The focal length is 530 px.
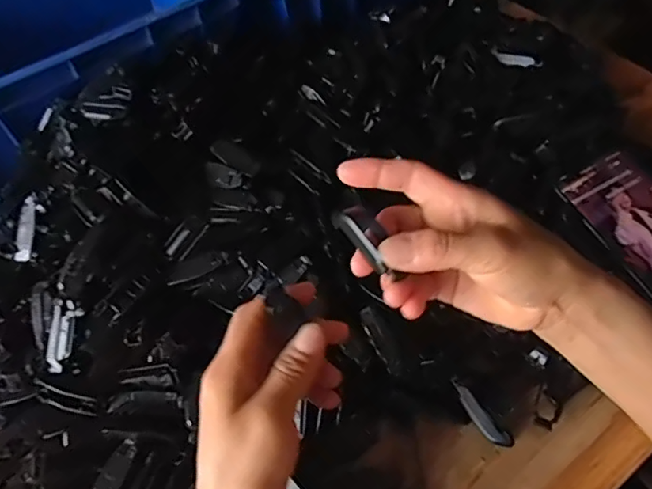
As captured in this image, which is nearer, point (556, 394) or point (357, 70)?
point (556, 394)

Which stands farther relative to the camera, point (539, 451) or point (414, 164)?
point (539, 451)

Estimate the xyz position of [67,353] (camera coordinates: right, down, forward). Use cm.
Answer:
(-17.6, 7.4, 37.1)

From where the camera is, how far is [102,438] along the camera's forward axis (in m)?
0.349

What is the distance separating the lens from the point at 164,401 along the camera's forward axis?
1.182 feet

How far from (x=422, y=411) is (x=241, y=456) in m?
0.155

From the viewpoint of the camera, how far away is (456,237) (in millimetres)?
268

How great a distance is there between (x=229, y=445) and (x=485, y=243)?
0.518 ft

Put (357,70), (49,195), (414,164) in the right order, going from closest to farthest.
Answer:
1. (414,164)
2. (49,195)
3. (357,70)

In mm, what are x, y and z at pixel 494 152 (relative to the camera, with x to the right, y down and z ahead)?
(146, -80, 453)

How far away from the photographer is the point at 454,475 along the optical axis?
34.3cm

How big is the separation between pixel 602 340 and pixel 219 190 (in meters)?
0.286

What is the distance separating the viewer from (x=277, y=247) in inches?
15.79

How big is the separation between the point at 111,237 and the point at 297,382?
0.198 meters

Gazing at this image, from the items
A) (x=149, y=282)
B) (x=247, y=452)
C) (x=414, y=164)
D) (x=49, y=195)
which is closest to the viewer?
(x=247, y=452)

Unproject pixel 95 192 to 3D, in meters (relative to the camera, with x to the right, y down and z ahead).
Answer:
(-0.173, -0.039, 0.411)

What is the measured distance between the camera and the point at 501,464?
1.130ft

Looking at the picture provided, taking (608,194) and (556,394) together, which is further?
(608,194)

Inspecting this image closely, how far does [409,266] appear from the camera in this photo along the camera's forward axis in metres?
0.272

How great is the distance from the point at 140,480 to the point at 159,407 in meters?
0.045

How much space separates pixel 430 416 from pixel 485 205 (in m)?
0.158

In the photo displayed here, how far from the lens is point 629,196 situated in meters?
0.421

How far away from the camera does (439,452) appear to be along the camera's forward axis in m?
0.350
